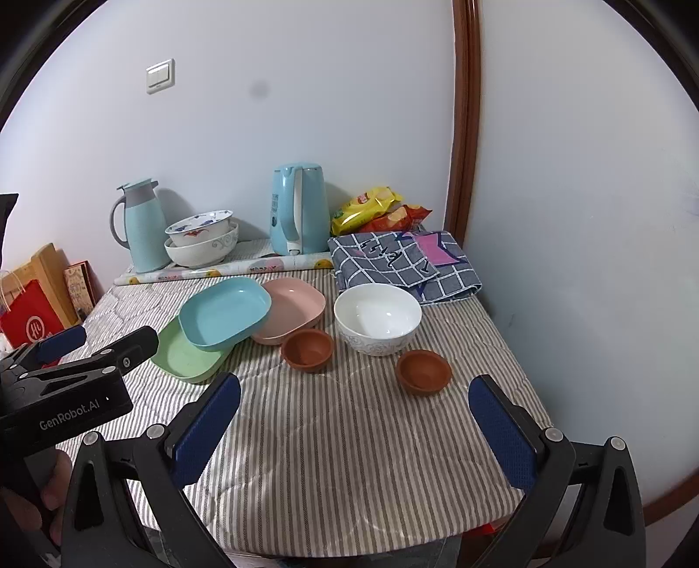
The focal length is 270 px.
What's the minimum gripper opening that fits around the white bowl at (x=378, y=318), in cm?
Probably around 11.7 cm.
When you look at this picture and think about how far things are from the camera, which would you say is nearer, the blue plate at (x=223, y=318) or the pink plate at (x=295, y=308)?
Looks like the blue plate.
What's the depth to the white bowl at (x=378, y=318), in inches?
About 16.1 in.
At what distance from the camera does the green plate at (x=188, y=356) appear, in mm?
I'd estimate 355 mm.
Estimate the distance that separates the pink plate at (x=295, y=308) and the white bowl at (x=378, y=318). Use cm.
Straight line: 14.8 cm.
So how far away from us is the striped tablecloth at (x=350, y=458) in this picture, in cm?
The striped tablecloth at (x=350, y=458) sits about 25.5 cm away.
